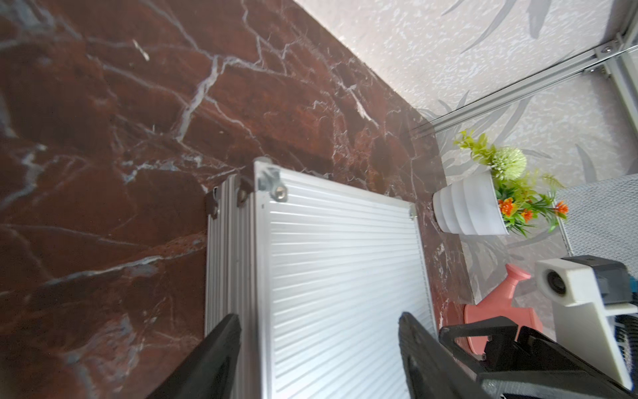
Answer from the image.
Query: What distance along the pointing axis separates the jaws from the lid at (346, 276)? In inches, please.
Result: Approximately 1.8 in
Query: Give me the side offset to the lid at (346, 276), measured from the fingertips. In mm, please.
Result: Right: 18 mm
